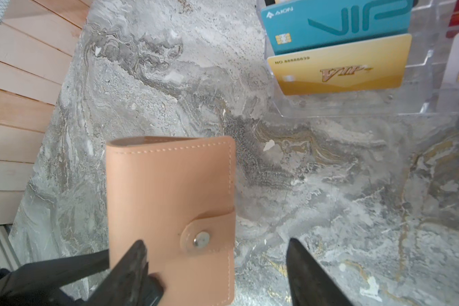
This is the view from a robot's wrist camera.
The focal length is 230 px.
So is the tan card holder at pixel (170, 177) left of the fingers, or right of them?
left
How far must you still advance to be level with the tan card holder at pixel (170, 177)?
3.0cm
